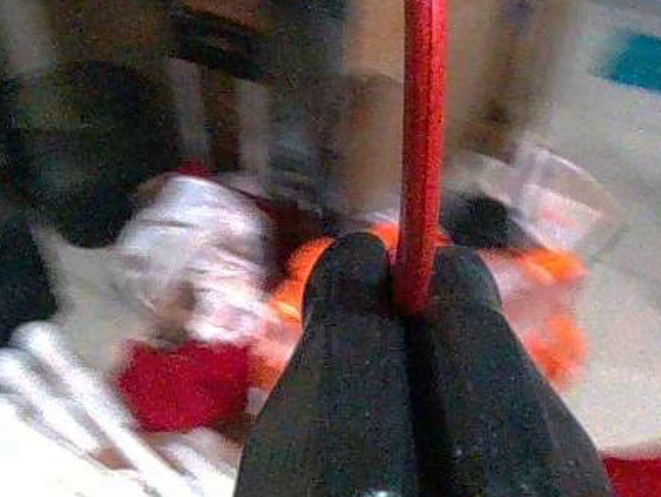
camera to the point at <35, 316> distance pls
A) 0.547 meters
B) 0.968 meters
B
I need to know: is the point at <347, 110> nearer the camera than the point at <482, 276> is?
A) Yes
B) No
B
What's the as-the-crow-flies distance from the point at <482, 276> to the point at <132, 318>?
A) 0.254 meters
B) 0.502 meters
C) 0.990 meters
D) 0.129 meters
C
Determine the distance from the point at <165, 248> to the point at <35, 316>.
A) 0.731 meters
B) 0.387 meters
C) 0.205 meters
C
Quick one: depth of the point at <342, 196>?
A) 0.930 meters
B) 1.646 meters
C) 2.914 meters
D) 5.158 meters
A
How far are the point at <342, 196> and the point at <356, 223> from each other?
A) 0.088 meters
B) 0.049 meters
A
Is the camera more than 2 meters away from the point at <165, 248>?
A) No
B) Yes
A
